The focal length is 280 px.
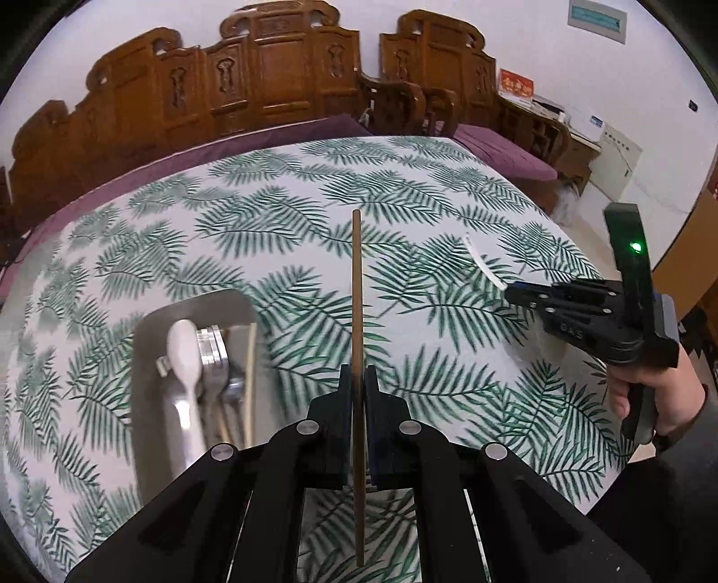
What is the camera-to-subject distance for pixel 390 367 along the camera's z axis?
246 millimetres

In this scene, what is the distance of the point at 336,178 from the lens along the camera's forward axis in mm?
450

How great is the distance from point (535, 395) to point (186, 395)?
339mm

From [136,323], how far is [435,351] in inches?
13.51

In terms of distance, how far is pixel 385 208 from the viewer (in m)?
0.395

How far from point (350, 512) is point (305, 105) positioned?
1327 mm

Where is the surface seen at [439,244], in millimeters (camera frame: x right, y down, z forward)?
(107, -81, 352)

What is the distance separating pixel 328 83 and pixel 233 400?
4.217ft

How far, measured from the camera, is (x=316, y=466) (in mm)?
67

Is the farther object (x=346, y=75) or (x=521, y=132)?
(x=521, y=132)

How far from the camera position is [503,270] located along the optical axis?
0.333m

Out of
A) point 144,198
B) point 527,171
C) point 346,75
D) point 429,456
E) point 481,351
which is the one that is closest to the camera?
point 429,456

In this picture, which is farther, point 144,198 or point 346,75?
point 346,75

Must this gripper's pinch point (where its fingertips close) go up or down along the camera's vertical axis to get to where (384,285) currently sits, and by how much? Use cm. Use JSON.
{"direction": "up", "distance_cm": 5.6}

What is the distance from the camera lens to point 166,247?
333 mm

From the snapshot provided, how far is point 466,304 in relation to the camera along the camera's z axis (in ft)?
0.964

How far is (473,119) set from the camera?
117.6 cm

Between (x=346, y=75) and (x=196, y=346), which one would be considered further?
(x=346, y=75)

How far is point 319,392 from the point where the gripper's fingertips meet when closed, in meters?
0.109

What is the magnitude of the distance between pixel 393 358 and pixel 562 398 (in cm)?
19.5

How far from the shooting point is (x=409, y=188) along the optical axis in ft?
1.453

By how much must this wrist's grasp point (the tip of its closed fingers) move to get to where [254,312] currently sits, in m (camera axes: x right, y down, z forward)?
(-0.089, -0.028, 0.096)

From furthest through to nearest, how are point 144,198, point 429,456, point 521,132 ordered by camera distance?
1. point 521,132
2. point 144,198
3. point 429,456

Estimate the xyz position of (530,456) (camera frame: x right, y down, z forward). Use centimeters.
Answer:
(16.0, 14.1, 19.1)

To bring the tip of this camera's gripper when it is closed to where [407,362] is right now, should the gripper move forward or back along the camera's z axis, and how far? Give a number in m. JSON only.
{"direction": "forward", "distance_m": 0.118}

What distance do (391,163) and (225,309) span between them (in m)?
0.438

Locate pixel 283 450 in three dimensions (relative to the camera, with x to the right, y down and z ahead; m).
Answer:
(-0.021, 0.041, 0.068)
